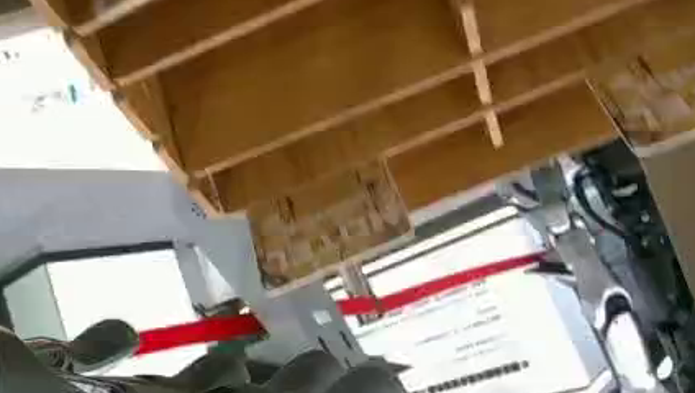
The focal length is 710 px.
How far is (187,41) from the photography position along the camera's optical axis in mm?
196

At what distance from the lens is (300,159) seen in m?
0.263

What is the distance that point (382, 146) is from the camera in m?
0.257

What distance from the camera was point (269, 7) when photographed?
7.60 inches

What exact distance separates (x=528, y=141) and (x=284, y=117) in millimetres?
97

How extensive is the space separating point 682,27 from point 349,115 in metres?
0.108

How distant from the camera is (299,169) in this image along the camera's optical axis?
0.859 ft

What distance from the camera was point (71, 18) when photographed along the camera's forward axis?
0.180 metres

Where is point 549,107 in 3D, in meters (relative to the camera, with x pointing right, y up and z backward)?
(0.073, 0.033, -0.279)

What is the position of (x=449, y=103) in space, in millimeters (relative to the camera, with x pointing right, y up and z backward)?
(34, 32, -257)

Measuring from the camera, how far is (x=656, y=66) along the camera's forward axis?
9.60 inches

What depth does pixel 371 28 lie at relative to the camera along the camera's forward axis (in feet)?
0.792

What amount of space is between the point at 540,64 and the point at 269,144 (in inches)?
3.76

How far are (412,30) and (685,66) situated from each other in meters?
0.084
